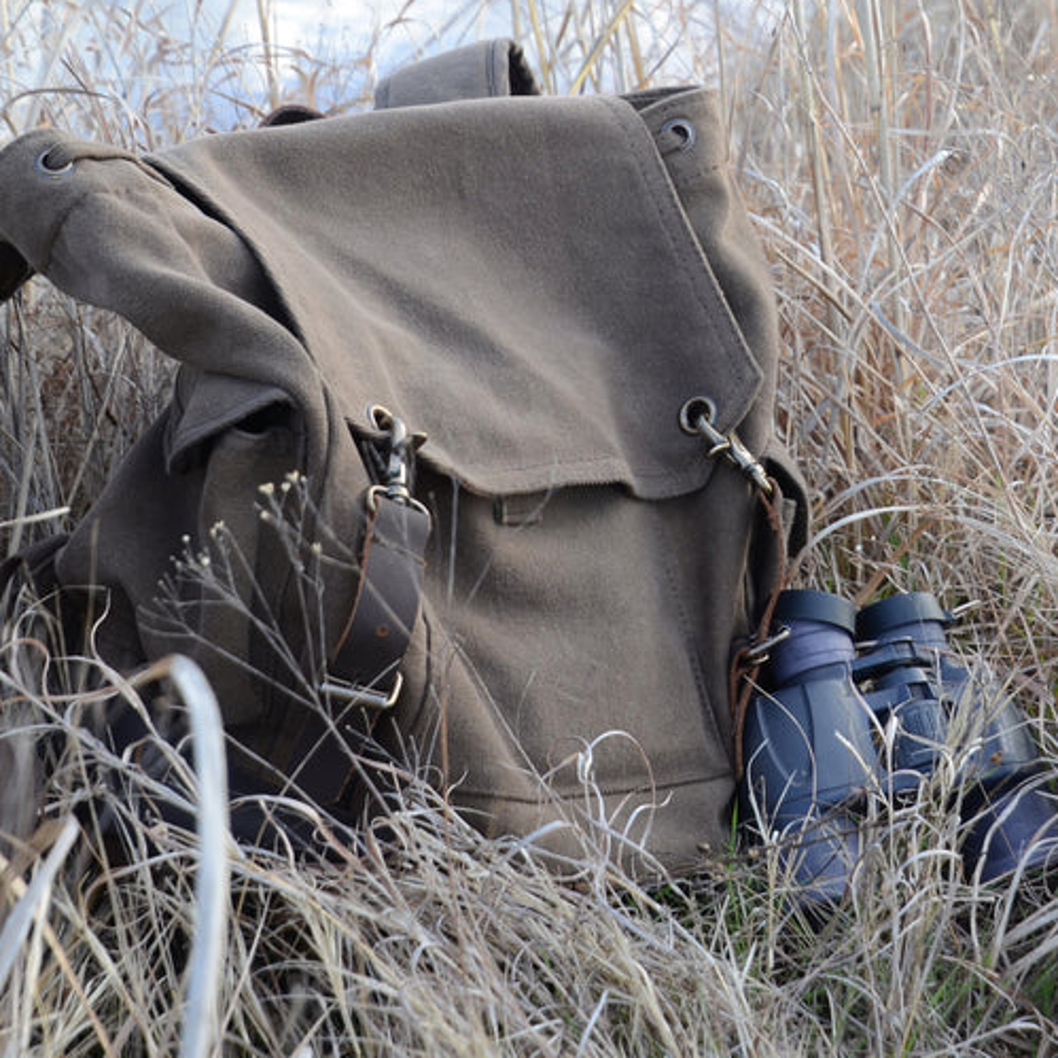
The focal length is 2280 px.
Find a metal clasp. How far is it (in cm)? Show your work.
Position in the image: (395, 459)
Edges: (382, 406), (399, 503)
Size in pixels = sqrt((399 - 382)^2 + (503 - 406)^2) = 98 px
Physical size ≈ 4.2 cm
Distance from the camera = focal length * physical size / size in pixels = 2280 * 4.2 / 98 = 97.7 cm
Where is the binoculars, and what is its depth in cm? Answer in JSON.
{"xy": [885, 738], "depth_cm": 100.0}
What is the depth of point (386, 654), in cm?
95.3
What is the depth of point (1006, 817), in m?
0.99
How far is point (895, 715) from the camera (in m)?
1.00
